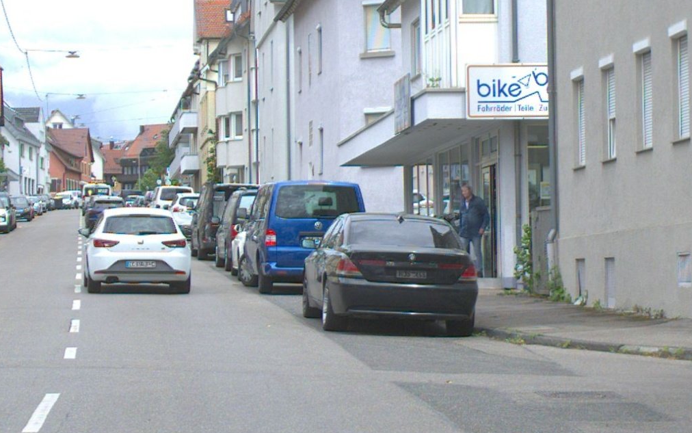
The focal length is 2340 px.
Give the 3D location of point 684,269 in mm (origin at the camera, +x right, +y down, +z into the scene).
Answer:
(4154, 641, 28824)

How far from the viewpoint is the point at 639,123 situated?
31.4 m

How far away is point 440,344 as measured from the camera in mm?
26907

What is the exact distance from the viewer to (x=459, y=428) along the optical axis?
1632 cm

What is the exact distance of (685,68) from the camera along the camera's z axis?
28.8 meters

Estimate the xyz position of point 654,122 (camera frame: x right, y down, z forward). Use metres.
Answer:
(3.99, -1.20, 30.48)

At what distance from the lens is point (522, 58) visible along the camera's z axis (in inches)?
1636

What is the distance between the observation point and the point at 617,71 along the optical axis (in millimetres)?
32647

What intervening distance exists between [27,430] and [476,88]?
1008 inches

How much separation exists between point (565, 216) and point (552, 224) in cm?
73

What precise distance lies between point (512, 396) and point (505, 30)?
23.0 meters

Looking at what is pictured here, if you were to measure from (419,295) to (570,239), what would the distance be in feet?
23.6

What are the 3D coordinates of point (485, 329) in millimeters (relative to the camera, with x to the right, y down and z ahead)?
(1734, 1397, 29319)

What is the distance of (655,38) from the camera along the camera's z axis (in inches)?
1194

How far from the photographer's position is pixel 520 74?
133 ft

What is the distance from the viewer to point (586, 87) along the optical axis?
34803 mm
